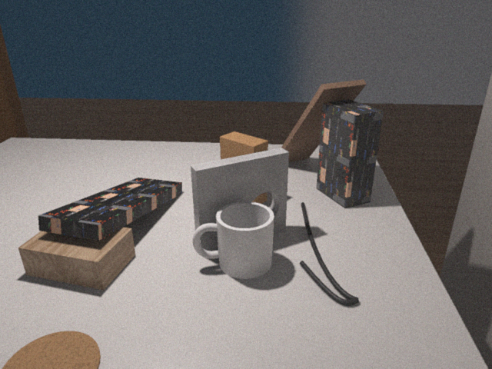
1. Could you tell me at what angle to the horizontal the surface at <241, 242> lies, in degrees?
89
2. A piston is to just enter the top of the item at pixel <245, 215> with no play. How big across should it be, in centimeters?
6.5
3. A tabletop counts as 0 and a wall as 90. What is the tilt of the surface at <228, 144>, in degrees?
89
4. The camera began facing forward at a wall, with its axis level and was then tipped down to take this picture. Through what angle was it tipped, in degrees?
26
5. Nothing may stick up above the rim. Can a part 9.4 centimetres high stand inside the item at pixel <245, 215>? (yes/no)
No
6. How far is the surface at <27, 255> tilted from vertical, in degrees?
0
